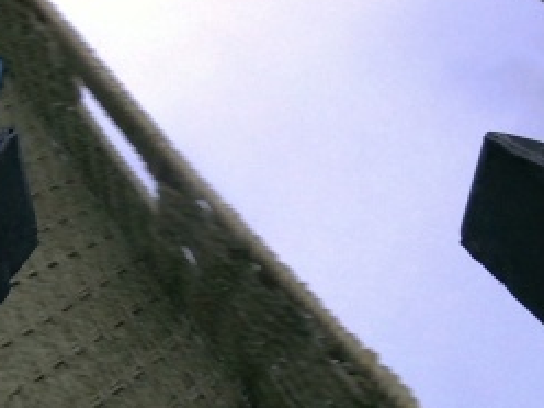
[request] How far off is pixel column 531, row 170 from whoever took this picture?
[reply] about 8.2 cm
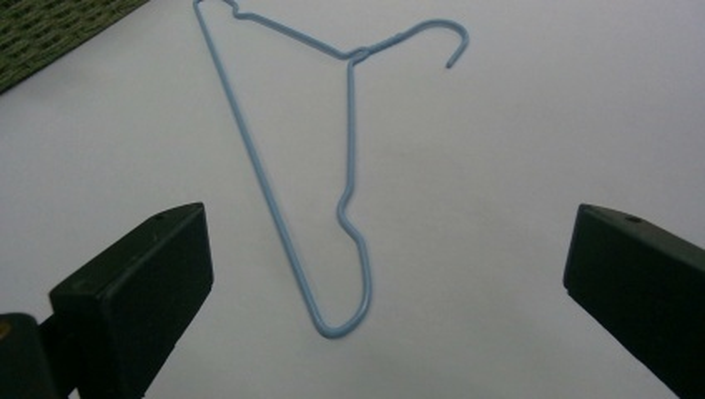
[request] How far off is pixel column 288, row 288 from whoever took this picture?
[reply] about 20.1 cm
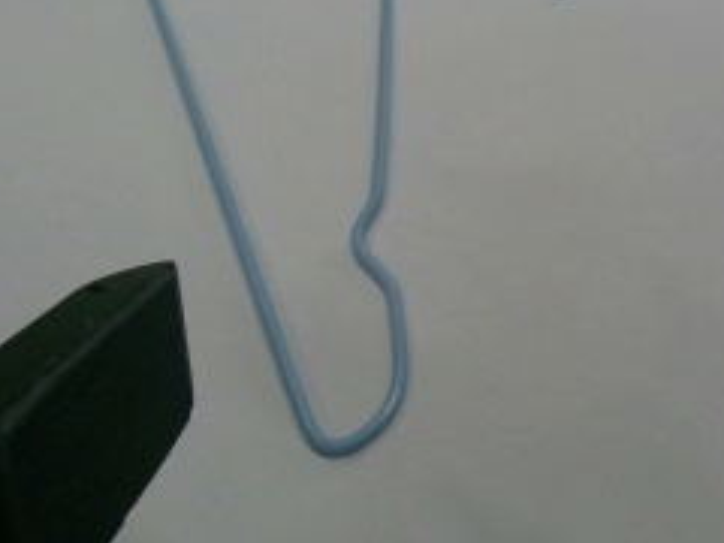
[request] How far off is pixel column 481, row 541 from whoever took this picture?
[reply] about 16.8 cm
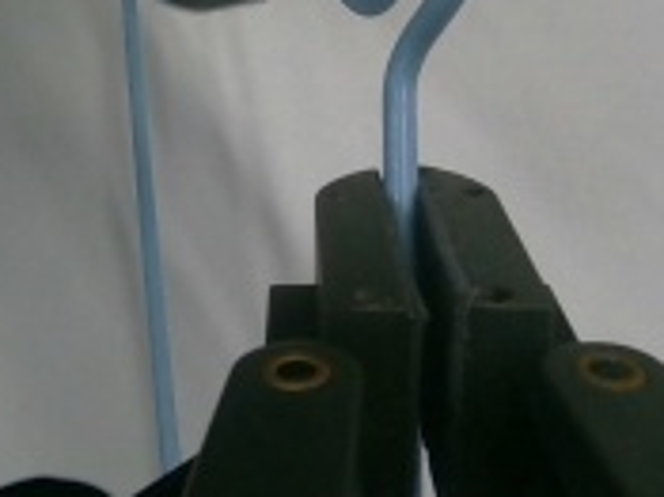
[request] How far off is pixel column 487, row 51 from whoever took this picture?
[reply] about 25.0 cm
